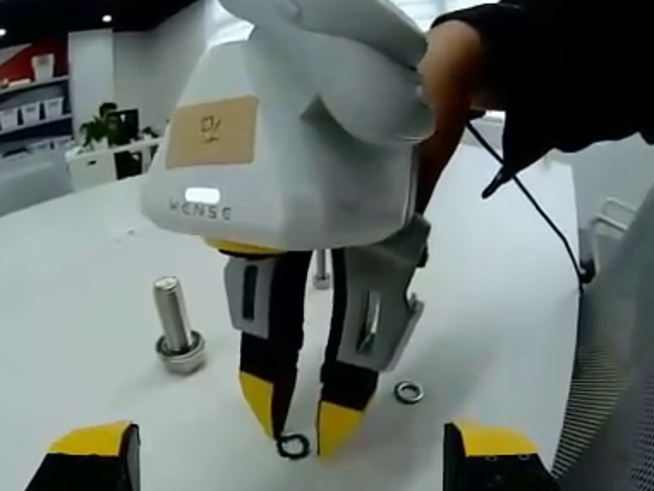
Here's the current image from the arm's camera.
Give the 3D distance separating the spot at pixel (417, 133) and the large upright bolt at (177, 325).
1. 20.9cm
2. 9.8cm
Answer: 1.
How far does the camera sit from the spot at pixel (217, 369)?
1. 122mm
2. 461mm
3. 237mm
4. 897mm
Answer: 3.
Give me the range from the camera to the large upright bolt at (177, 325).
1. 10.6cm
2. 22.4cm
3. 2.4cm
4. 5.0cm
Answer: 2.
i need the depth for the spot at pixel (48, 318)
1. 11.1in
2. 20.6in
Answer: 1.
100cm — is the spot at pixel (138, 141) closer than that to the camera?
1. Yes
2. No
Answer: 2.
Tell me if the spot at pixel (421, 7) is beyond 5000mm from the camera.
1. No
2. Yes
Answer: 1.
